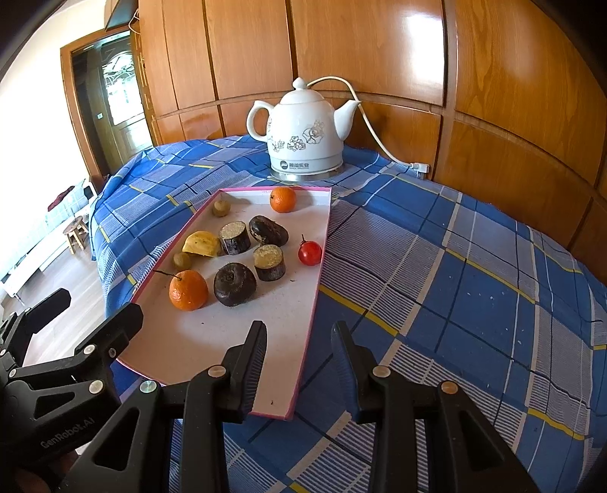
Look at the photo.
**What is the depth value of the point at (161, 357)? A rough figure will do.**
It's about 18 cm away.

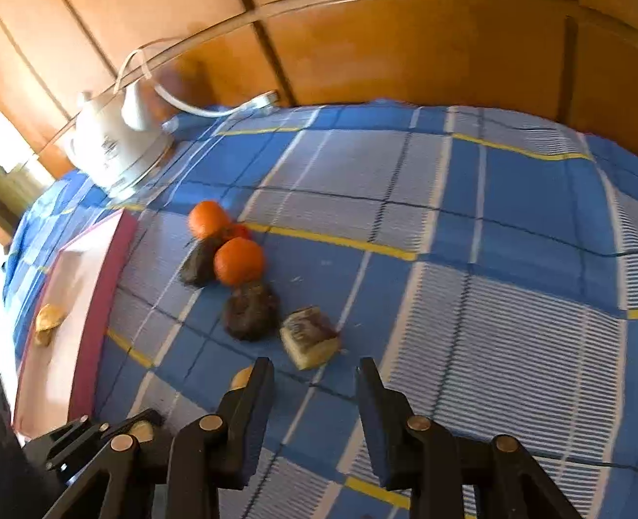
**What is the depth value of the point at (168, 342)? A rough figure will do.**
It's about 22 cm away.

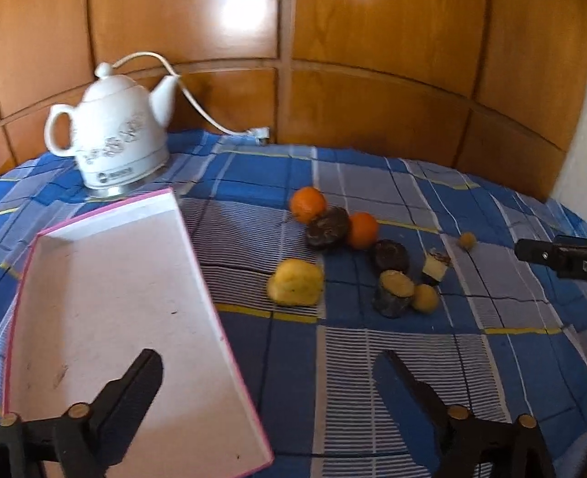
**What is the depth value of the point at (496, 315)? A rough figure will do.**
It's about 24 cm away.

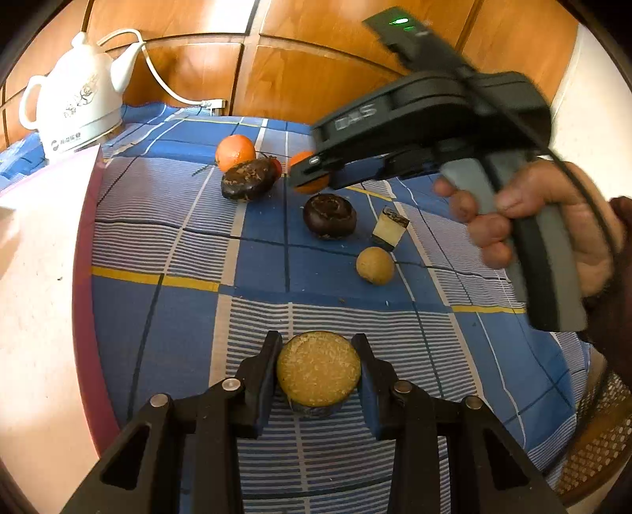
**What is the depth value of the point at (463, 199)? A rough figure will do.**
It's about 10 cm away.

